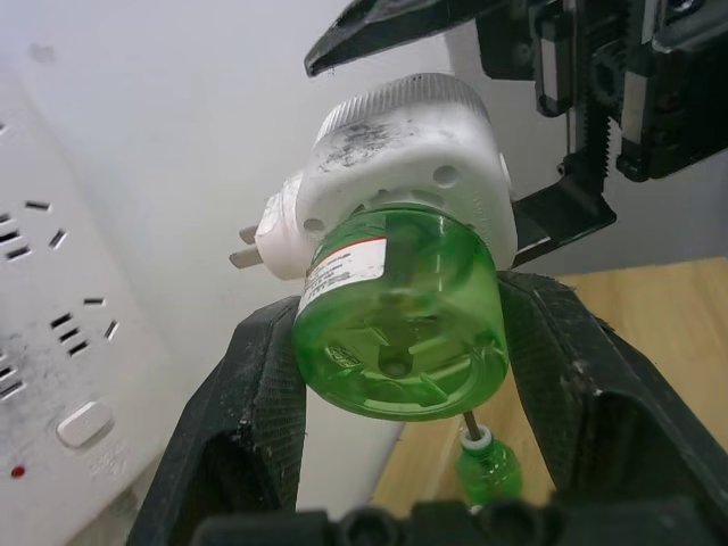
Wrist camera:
To reach the translucent bottle in this image, which way should the small white cap near x=471, y=444 go vertically?
Answer:
Up
When the small white cap near x=471, y=444 is moved over to the translucent bottle, does it end up farther from the camera or closer to it?
Answer:
Closer
If the fingers spread to 0.1 m, is the translucent bottle too wide for them?
Answer:
No
